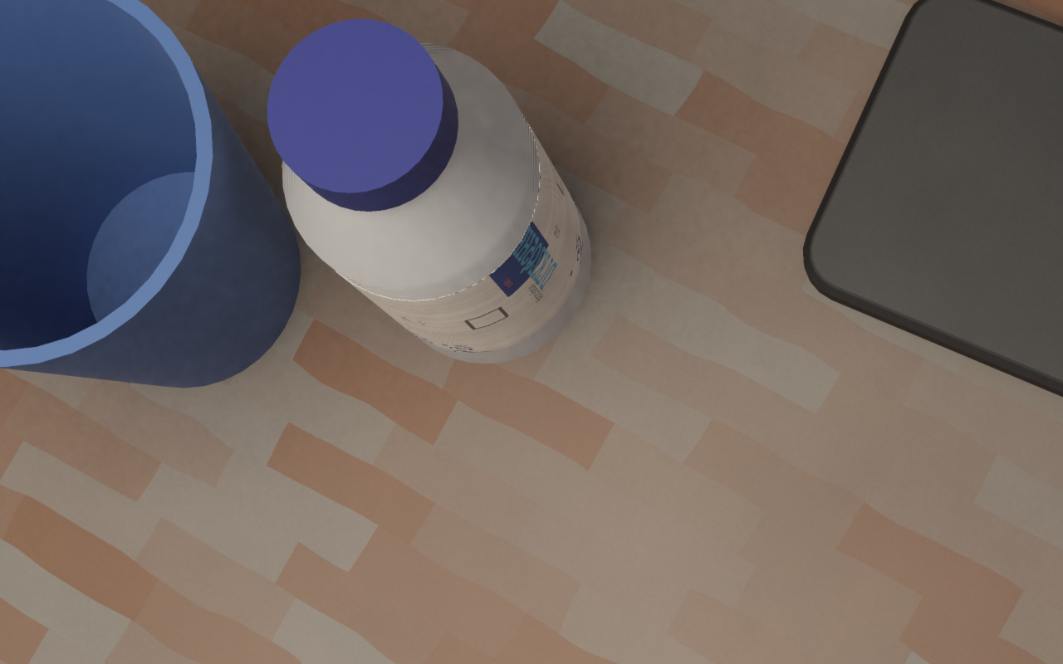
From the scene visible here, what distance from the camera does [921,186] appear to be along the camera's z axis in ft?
1.422

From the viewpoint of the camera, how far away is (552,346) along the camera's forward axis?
17.67 inches

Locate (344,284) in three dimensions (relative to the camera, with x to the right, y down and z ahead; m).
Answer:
(-0.042, -0.011, 0.459)

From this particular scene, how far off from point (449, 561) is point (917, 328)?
0.370 feet

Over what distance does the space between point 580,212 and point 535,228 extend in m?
0.070

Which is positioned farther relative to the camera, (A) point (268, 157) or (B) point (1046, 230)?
(A) point (268, 157)

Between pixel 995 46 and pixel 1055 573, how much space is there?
11.3 cm

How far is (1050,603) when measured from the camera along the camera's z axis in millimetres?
422

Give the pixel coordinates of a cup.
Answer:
(128, 205)

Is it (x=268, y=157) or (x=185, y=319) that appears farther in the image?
(x=268, y=157)

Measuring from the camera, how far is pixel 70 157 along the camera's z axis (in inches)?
17.39

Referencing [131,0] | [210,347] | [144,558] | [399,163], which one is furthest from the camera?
[144,558]

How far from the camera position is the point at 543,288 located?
41.3 cm

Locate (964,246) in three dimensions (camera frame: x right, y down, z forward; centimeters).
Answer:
(9.2, -1.8, 43.0)

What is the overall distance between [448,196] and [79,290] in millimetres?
141

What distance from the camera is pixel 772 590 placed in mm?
431

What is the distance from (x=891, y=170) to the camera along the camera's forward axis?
0.435 metres

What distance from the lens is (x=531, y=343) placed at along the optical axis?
17.37 inches
